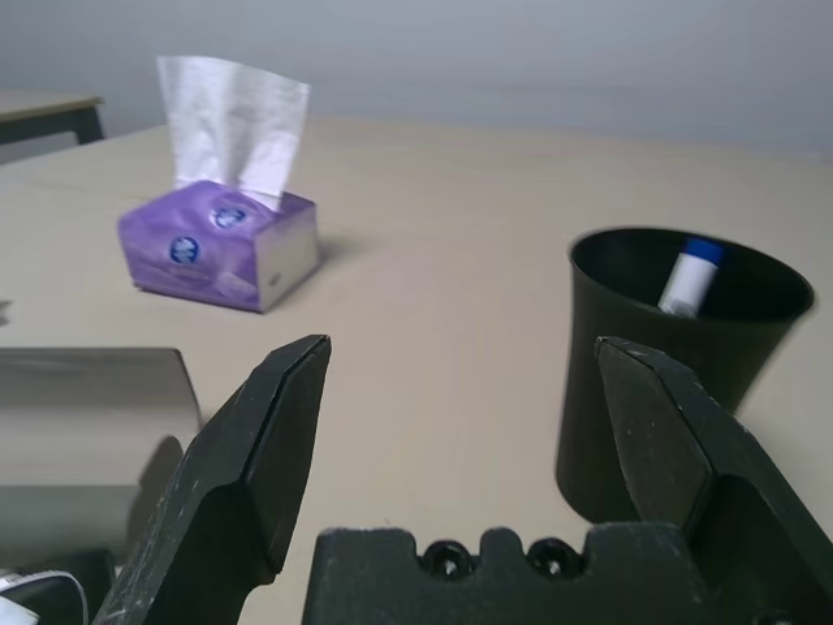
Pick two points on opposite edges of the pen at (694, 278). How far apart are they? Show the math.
Physical size ≈ 1.6 cm
Edges: (672, 269), (710, 285)
Size in pixels = √((710 - 672)² + (285 - 269)²) = 41 px
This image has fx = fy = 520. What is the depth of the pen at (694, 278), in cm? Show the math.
Distance from the camera = focal length × physical size / size in pixels = 520 × 1.6 / 41 = 20.3 cm
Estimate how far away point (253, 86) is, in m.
0.383
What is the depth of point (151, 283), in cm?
40.3
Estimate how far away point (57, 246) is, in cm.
49.3
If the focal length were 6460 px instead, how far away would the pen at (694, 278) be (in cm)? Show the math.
Distance from the camera = focal length × physical size / size in pixels = 6460 × 1.6 / 41 = 252.1 cm
